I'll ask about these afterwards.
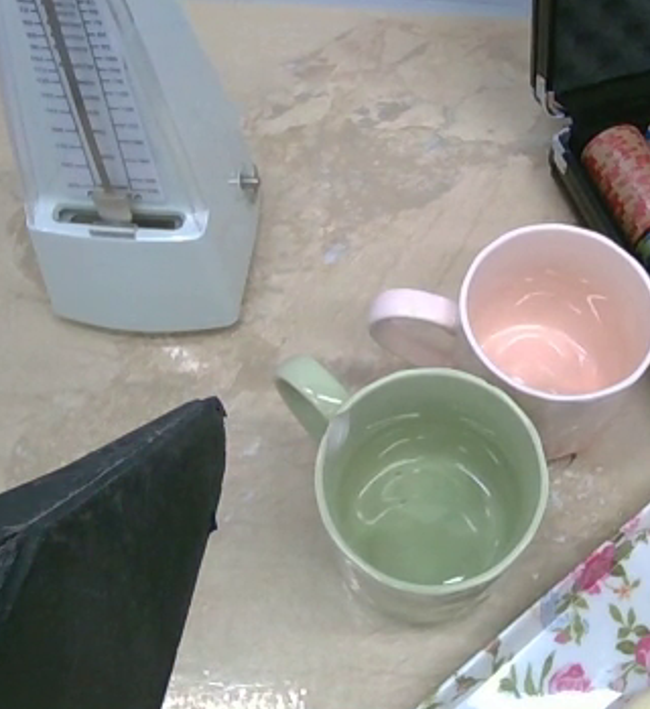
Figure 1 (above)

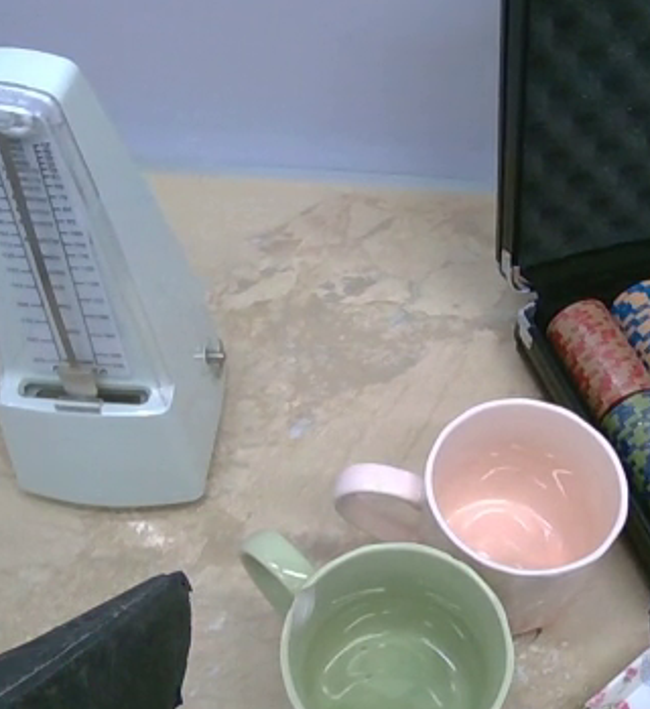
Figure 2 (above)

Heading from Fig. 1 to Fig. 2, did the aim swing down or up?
up
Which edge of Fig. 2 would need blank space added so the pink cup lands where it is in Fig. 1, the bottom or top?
bottom
